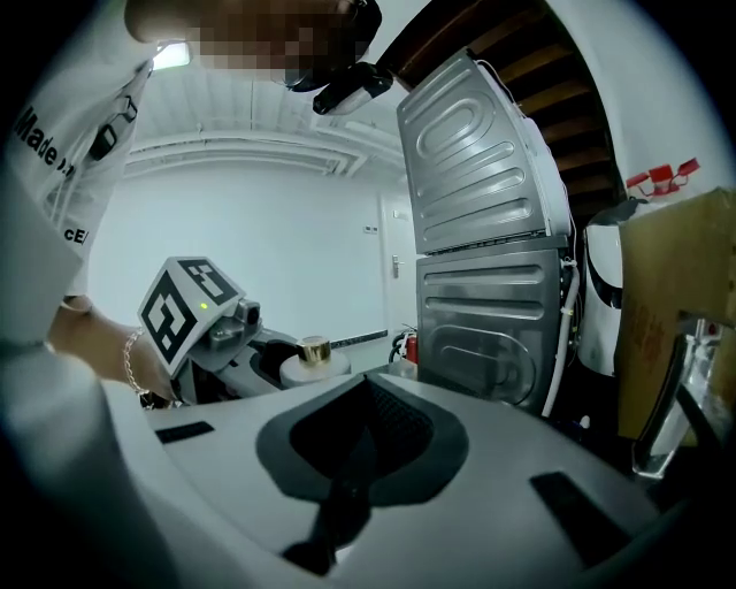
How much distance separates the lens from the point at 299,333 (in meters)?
1.828

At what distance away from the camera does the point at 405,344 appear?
3.310ft

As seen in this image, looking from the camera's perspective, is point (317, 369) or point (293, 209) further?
point (293, 209)

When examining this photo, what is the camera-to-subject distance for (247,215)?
1.530 m

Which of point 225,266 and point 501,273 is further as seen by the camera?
point 225,266

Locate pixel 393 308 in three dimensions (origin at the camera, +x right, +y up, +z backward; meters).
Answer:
(0.366, -0.227, -2.396)

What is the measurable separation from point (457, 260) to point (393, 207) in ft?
7.092

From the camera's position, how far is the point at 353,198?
2.088 m

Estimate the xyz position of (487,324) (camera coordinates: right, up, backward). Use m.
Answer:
(0.363, -0.099, -0.466)

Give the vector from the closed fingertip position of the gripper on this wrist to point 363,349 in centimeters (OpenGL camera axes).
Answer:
(-3.9, -67.9, -208.6)

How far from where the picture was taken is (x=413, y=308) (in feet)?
8.423

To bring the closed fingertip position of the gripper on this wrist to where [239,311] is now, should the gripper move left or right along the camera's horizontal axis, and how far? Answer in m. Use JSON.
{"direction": "left", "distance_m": 0.122}

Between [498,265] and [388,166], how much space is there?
229.1 cm

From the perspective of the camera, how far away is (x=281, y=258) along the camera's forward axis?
1.722m

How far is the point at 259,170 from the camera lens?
153.1 centimetres

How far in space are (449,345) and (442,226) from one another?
0.433 meters

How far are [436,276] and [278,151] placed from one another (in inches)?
77.35

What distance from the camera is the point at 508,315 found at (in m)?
0.406

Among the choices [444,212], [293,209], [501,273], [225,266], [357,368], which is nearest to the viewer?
[501,273]

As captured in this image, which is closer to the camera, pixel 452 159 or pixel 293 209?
pixel 452 159

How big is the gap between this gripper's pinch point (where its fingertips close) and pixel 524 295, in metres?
0.492

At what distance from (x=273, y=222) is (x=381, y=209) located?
1405 millimetres

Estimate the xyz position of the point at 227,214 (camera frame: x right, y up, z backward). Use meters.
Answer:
(-1.445, 0.804, -1.426)

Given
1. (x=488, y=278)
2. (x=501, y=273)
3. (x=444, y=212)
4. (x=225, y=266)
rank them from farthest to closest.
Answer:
(x=225, y=266), (x=444, y=212), (x=488, y=278), (x=501, y=273)

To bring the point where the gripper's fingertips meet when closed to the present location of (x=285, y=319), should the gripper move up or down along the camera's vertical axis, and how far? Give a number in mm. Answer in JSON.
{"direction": "down", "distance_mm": 233}

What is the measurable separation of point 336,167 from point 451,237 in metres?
1.972

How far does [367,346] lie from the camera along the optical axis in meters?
2.214
